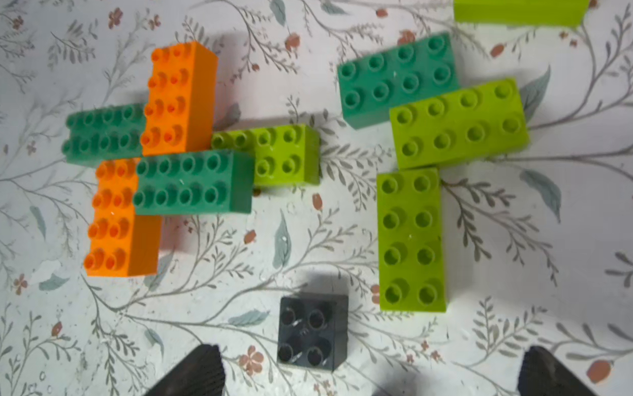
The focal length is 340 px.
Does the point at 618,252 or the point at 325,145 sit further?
the point at 325,145

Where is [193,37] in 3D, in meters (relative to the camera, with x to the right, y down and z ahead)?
(-0.090, -0.113, 0.268)

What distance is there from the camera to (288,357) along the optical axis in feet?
0.590

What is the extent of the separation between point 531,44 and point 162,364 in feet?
0.939

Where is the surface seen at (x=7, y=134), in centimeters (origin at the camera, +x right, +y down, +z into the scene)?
(-26.8, -5.4, 34.8)

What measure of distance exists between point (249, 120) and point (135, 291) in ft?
0.441

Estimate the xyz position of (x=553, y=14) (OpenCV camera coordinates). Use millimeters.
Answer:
(120, -87, 151)

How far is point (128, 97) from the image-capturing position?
289 millimetres

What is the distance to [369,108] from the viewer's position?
179mm

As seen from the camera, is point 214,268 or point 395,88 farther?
point 214,268

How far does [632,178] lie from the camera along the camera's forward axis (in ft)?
0.455

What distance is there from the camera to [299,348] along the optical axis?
0.598 ft

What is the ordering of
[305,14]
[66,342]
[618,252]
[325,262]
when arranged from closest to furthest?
1. [618,252]
2. [325,262]
3. [305,14]
4. [66,342]

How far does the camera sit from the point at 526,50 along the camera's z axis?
0.164 metres

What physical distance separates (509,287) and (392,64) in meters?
0.123

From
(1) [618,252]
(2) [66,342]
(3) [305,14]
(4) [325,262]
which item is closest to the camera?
(1) [618,252]

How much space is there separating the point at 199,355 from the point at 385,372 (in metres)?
0.118

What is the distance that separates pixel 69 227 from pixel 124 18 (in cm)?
16.2

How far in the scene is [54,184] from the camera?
12.25 inches

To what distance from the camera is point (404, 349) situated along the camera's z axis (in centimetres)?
17.8

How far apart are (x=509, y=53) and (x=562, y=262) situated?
4.13 inches

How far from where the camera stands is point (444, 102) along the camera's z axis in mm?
162

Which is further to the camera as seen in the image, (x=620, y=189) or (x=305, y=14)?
(x=305, y=14)
